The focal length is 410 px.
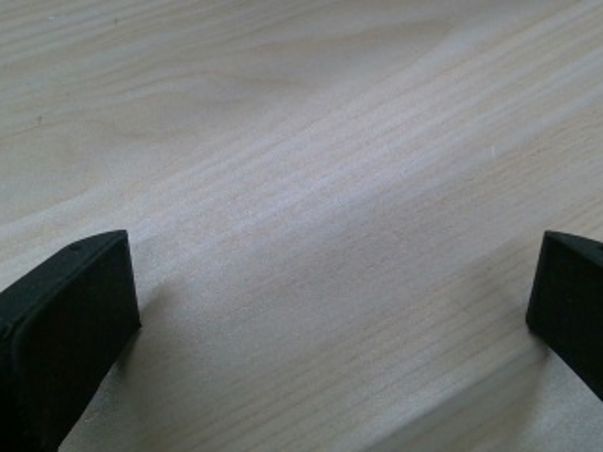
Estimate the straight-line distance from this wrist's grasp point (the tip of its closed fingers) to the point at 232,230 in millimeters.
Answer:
28

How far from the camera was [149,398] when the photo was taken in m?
0.097

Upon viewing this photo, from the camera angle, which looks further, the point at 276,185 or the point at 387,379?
the point at 276,185

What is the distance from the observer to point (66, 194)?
117 mm

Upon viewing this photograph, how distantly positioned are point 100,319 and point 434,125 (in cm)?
10.9

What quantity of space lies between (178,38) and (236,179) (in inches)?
2.44

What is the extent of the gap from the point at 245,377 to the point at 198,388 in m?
0.011

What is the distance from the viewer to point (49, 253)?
4.34 inches

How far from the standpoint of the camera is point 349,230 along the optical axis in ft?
0.377

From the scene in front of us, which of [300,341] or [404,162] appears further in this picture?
[404,162]

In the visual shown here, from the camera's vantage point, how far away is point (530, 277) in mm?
112

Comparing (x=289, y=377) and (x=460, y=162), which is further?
(x=460, y=162)

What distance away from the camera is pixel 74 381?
0.065m

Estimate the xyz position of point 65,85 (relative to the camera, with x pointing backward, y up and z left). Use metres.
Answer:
(-0.134, 0.047, 0.078)

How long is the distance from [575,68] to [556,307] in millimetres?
101

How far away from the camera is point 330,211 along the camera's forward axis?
11.7 cm

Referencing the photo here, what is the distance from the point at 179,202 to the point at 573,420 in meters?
0.115

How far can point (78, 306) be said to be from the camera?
0.066 meters

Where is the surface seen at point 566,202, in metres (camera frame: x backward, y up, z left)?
(-0.121, 0.007, -0.078)

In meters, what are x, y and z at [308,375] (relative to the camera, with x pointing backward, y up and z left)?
(-0.100, -0.037, -0.002)

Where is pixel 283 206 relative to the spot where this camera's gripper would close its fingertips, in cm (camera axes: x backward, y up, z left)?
(-0.4, 1.3, 1.3)

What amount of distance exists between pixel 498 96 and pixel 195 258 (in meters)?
0.110

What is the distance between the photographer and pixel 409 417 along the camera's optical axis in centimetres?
9.7

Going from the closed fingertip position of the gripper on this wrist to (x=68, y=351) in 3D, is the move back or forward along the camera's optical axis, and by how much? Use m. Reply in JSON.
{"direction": "back", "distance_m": 0.050}

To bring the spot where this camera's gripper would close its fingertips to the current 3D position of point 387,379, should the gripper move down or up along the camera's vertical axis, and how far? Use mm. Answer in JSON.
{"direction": "down", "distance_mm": 30}
